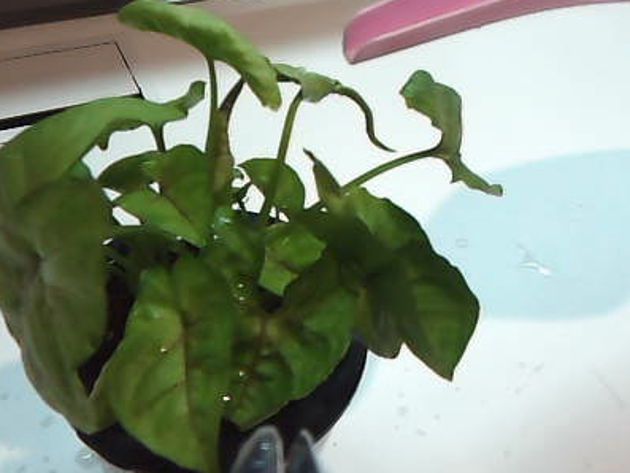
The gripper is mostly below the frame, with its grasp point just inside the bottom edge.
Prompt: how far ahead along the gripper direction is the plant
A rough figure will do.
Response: 11 cm

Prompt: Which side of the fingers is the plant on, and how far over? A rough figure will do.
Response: Left 3 cm

